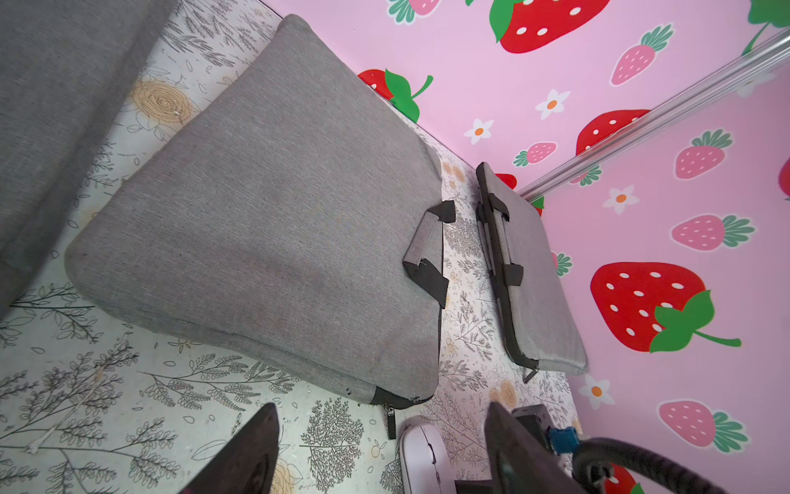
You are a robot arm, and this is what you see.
please estimate depth for the grey fabric located at <242, 249>
Give it in mm. -> 207 mm
Say whether the bag handle located at <424, 273> is less than 300 mm from the pincer tips. (yes/no) -> yes
For alignment with the dark strap located at <511, 270>, is a left correction of the hand required? (yes/no) -> no
In the direction the gripper is pointing, how far off is the dark strap located at <511, 270>? Give it in mm. -> 354 mm
Relative to my fingertips, how far to the side is the grey fabric located at <242, 249>? Give it in mm. -> 107 mm to the left
